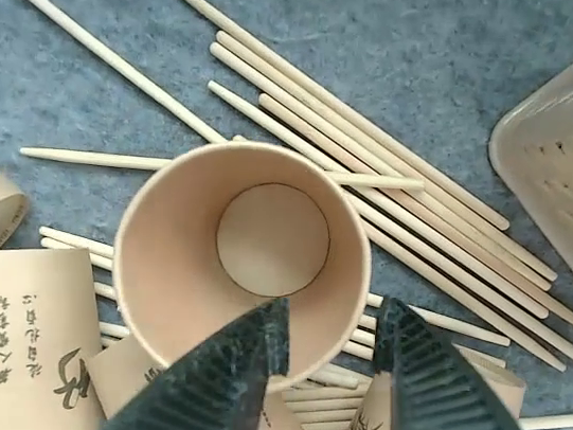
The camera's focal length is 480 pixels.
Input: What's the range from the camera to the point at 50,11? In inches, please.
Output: roughly 9 in
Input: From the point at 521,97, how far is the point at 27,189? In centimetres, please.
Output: roughly 24 cm
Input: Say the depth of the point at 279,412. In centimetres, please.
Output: roughly 19 cm
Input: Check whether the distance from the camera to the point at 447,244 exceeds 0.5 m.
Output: no
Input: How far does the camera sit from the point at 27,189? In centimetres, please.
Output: roughly 24 cm
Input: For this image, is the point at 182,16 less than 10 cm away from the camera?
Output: no
